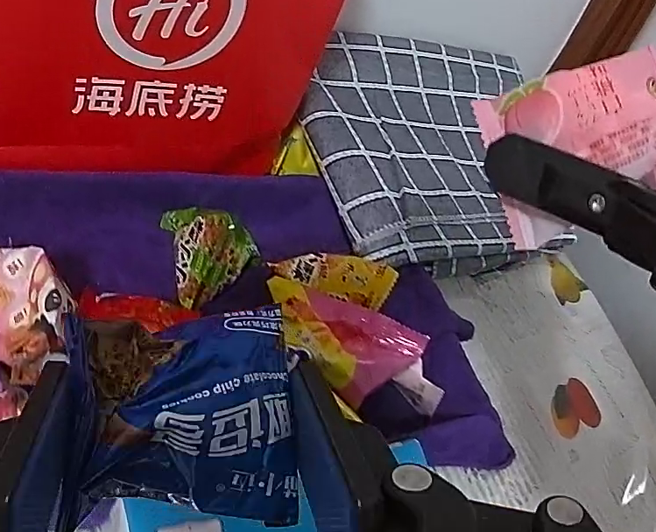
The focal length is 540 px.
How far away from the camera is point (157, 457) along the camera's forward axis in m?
0.099

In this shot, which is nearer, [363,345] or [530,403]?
[363,345]

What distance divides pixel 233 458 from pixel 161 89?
261 millimetres

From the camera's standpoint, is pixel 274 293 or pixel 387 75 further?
pixel 387 75

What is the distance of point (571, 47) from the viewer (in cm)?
63.7

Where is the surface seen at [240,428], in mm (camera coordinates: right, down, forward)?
(-16, 33, 104)

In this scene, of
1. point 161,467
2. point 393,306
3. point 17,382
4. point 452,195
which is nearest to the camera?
point 161,467

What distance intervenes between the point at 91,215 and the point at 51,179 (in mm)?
36

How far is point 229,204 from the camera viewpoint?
373mm

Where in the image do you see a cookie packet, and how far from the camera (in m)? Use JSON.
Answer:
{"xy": [215, 418], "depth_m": 0.103}

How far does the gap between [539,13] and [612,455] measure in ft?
1.598

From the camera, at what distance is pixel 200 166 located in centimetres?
36.7

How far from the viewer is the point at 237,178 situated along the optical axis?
1.224 feet

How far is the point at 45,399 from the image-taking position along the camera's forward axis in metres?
0.087

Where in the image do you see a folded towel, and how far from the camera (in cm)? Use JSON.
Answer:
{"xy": [410, 146], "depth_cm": 46.2}

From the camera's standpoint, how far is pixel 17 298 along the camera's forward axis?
0.755 feet

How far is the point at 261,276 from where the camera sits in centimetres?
36.0

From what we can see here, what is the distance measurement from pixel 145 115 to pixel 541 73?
57.6cm

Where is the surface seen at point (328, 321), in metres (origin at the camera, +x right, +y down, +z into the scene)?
(0.001, 0.034, 0.328)
